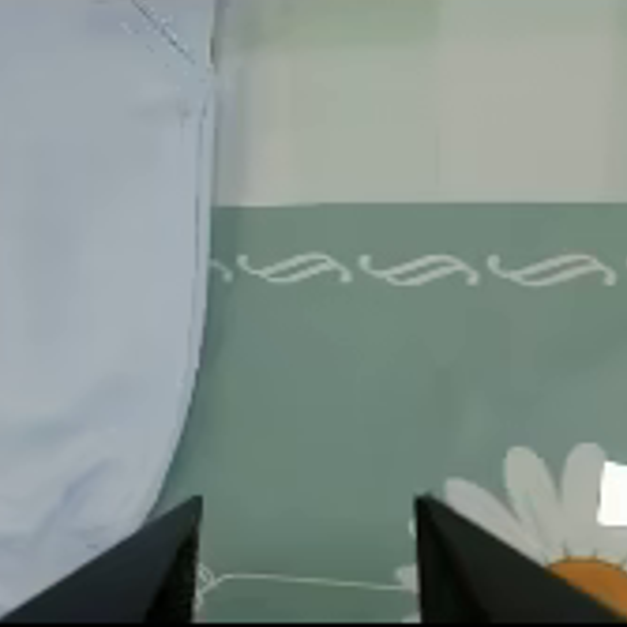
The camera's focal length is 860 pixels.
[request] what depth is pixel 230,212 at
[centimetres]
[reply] approx. 25.7 centimetres
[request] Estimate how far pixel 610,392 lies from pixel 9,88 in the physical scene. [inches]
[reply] approx. 7.8 inches
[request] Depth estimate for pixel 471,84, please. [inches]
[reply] approx. 9.0 inches
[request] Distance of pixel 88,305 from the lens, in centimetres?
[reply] approx. 28.1 centimetres
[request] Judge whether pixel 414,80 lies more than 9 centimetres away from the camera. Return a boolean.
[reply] true
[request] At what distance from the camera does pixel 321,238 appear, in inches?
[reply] approx. 10.1 inches
